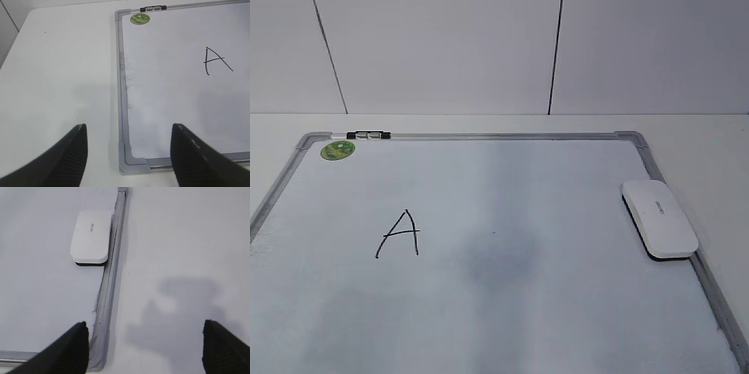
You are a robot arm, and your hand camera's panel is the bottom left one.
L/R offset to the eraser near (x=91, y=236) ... Left by 9 centimeters.
